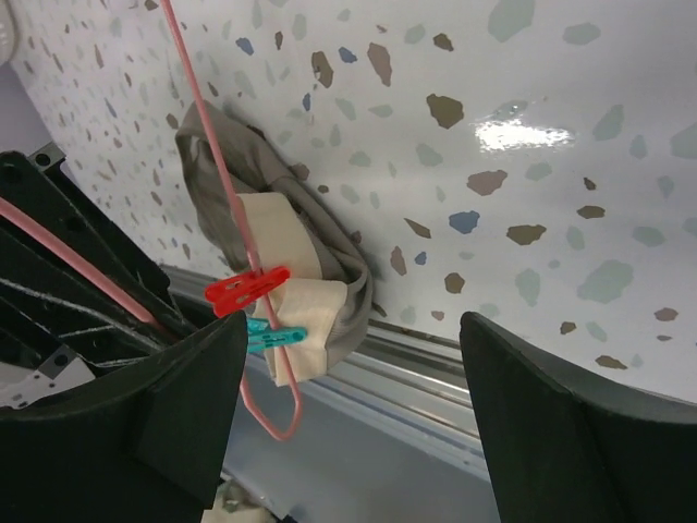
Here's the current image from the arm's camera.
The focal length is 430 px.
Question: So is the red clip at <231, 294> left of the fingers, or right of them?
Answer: left

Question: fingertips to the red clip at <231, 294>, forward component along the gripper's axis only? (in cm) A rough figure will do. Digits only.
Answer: 5

